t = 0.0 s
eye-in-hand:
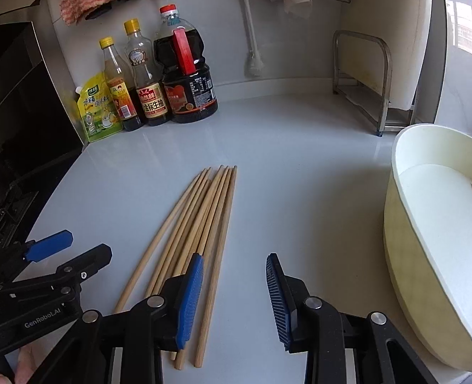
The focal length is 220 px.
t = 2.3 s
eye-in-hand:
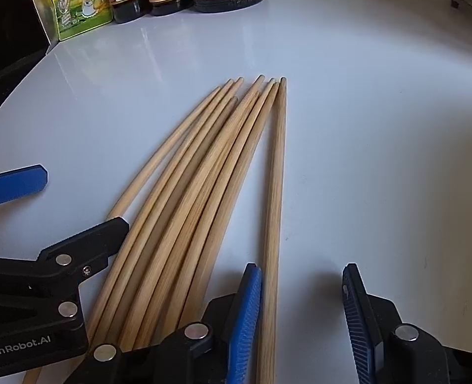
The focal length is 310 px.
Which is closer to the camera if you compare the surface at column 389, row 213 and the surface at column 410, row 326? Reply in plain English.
When the surface at column 389, row 213 and the surface at column 410, row 326 are compared by distance to the camera, the closer is the surface at column 410, row 326.
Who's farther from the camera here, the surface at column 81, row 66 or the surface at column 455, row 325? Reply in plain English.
Depth comparison of the surface at column 81, row 66 and the surface at column 455, row 325: the farther is the surface at column 81, row 66.
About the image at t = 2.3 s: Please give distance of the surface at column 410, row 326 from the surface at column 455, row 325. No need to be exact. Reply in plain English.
The segment joining the surface at column 410, row 326 and the surface at column 455, row 325 has a length of 57 mm.
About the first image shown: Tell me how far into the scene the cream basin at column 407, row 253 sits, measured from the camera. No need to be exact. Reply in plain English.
The scene depth at the cream basin at column 407, row 253 is 109 mm.
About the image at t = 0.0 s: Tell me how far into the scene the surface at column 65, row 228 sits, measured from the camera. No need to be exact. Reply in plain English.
The distance between the lens and the surface at column 65, row 228 is 275 mm.
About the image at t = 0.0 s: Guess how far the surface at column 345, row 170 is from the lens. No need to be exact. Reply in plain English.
Along the camera's viewing axis, the surface at column 345, row 170 is 264 mm out.
